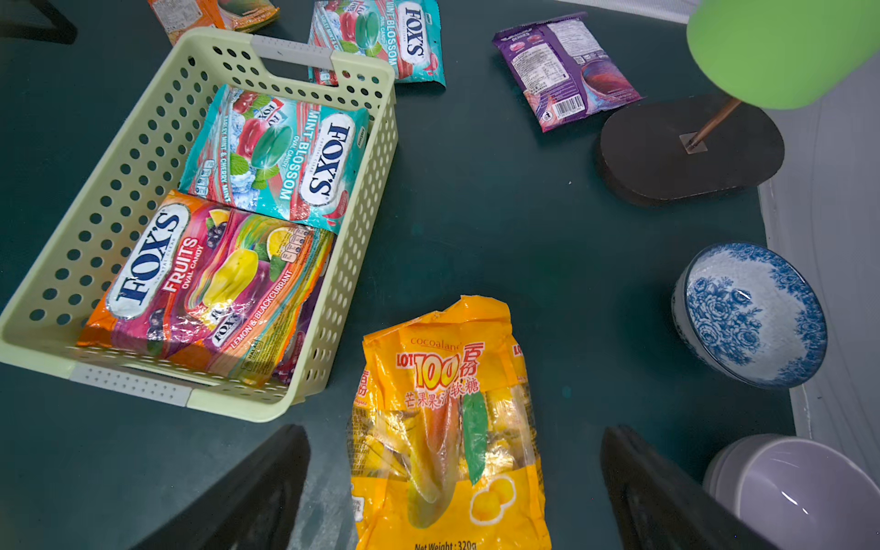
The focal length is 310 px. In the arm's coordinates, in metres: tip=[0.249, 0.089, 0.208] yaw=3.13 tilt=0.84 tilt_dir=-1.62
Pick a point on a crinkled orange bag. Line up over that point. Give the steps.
Crinkled orange bag: at (447, 482)
Where the gripper would land: (442, 418)
Gap right in the image ≈ 0.004 m
Gap up in the image ≈ -0.040 m
Image right, in the arm's axes = (cos(yaw), sin(yaw)) = (cos(3.13), sin(3.13)) = (-1.000, 0.012)
Image up, in the arm's axes = (-sin(yaw), cos(yaw)) = (-0.012, -1.000)
Move = gap right × image right + gap up × image up = 0.004 × (-1.000, 0.012) + (-0.040) × (-0.012, -1.000) = (-0.004, 0.040) m
New position = tip + move = (0.249, 0.089) + (-0.004, 0.040) = (0.245, 0.129) m
Distance to move = √((-0.004)² + 0.040²) = 0.040 m
Lined up before moving (within 0.02 m)? 0.040 ≥ 0.02, so no
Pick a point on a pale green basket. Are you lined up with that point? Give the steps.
Pale green basket: at (215, 58)
Where the gripper would land: (442, 418)
Gap right in the image ≈ -0.236 m
Gap up in the image ≈ 0.312 m
Image right, in the arm's axes = (cos(yaw), sin(yaw)) = (cos(3.13), sin(3.13)) = (-1.000, 0.012)
Image up, in the arm's axes = (-sin(yaw), cos(yaw)) = (-0.012, -1.000)
Move = gap right × image right + gap up × image up = -0.236 × (-1.000, 0.012) + 0.312 × (-0.012, -1.000) = (0.232, -0.315) m
New position = tip + move = (0.249, 0.089) + (0.232, -0.315) = (0.481, -0.226) m
Distance to move = √(0.232² + (-0.315)²) = 0.391 m
Lined up (within 0.02 m)? 0.391 ≥ 0.02, so no
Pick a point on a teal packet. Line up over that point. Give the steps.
Teal packet: at (276, 153)
Where the gripper would land: (442, 418)
Gap right in the image ≈ -0.170 m
Gap up in the image ≈ 0.225 m
Image right, in the arm's axes = (cos(yaw), sin(yaw)) = (cos(3.13), sin(3.13)) = (-1.000, 0.012)
Image up, in the arm's axes = (-sin(yaw), cos(yaw)) = (-0.012, -1.000)
Move = gap right × image right + gap up × image up = -0.170 × (-1.000, 0.012) + 0.225 × (-0.012, -1.000) = (0.167, -0.227) m
New position = tip + move = (0.249, 0.089) + (0.167, -0.227) = (0.416, -0.138) m
Distance to move = √(0.167² + (-0.227)²) = 0.282 m
Lined up before moving (within 0.02 m)? 0.282 ≥ 0.02, so no
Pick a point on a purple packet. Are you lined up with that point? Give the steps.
Purple packet: at (573, 83)
Where the gripper would land: (442, 418)
Gap right in the image ≈ 0.159 m
Gap up in the image ≈ 0.356 m
Image right, in the arm's axes = (cos(yaw), sin(yaw)) = (cos(3.13), sin(3.13)) = (-1.000, 0.012)
Image up, in the arm's axes = (-sin(yaw), cos(yaw)) = (-0.012, -1.000)
Move = gap right × image right + gap up × image up = 0.159 × (-1.000, 0.012) + 0.356 × (-0.012, -1.000) = (-0.163, -0.354) m
New position = tip + move = (0.249, 0.089) + (-0.163, -0.354) = (0.086, -0.265) m
Distance to move = √((-0.163)² + (-0.354)²) = 0.390 m
Lined up (within 0.02 m)? 0.390 ≥ 0.02, so no
